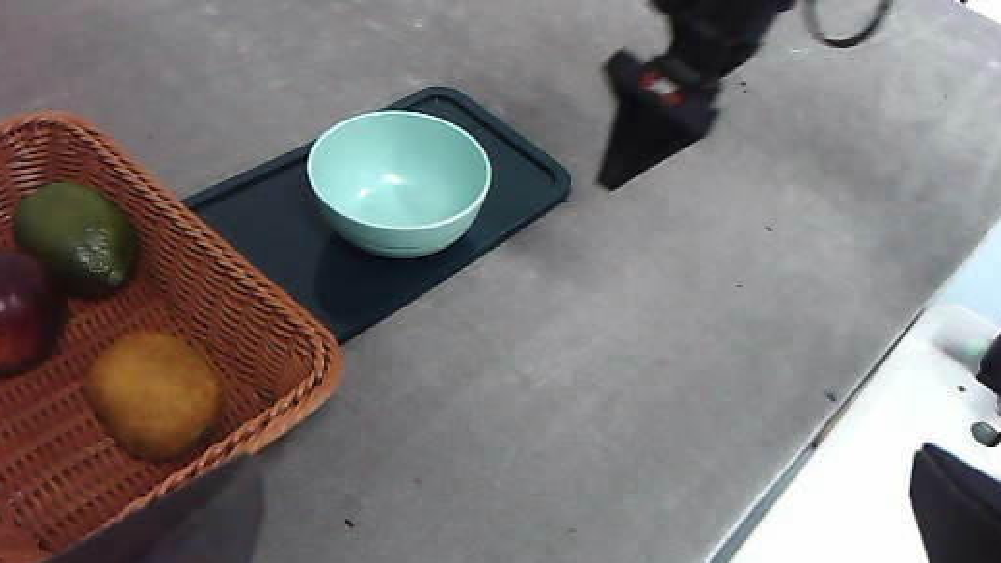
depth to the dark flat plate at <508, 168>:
694 millimeters
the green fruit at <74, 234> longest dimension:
74 millimeters
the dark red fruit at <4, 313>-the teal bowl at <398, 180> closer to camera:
The dark red fruit
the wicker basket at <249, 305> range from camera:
497 millimeters
